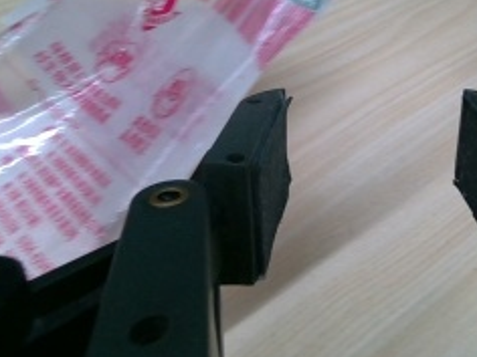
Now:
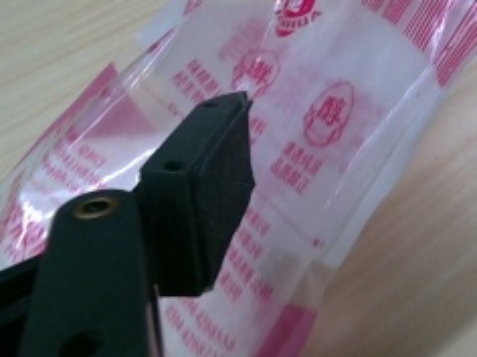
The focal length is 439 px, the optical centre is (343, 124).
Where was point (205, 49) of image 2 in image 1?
[69, 34]
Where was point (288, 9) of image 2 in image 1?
[153, 8]
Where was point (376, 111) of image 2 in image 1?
[209, 90]
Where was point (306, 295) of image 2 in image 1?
hidden
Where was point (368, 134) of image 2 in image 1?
[201, 106]
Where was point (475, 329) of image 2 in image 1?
[297, 283]
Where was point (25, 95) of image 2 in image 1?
out of view
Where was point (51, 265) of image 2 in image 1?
on the gripper
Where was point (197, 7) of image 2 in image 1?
out of view
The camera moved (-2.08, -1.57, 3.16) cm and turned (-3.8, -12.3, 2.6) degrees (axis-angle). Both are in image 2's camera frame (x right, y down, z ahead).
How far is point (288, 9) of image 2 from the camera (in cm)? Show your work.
Match in image 1: (153, 8)
Lens distortion: small
With the camera's turn undone = (153, 8) rotated by (3.8, 12.3, -2.6) degrees = (249, -9)
Shift in x = 249 − 288 = -39 px
Pixels from centre = 249 − 343 = -94 px
Depth = (focal length × move right − pixels from centre × move ahead) ÷ shift = (439 × (-2.08) − (-94) × 3.16) ÷ (-39) = (-913.12 − (-297.04)) ÷ (-39) = -616.08 ÷ (-39) = 15.8 cm
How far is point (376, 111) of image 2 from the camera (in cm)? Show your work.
Match in image 1: (209, 90)
Lens distortion: small
With the camera's turn undone = (209, 90) rotated by (3.8, 12.3, -2.6) degrees = (305, 66)
Shift in x = 305 − 376 = -71 px
Pixels from centre = 305 − 343 = -38 px
Depth = (focal length × move right − pixels from centre × move ahead) ÷ shift = (439 × (-2.08) − (-38) × 3.16) ÷ (-71) = (-913.12 − (-120.08)) ÷ (-71) = -793.04 ÷ (-71) = 11.2 cm
